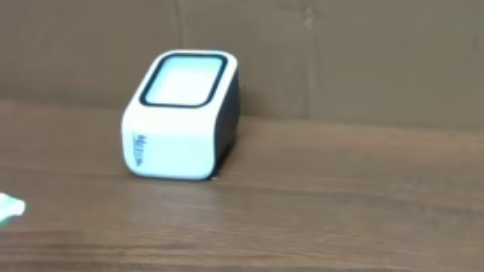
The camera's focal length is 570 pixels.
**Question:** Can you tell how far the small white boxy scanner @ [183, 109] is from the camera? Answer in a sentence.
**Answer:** The camera sees the small white boxy scanner @ [183, 109] at a depth of 52.0 cm.

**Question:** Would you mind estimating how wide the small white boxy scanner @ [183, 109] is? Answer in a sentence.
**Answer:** The real width of the small white boxy scanner @ [183, 109] is roughly 10.9 cm.

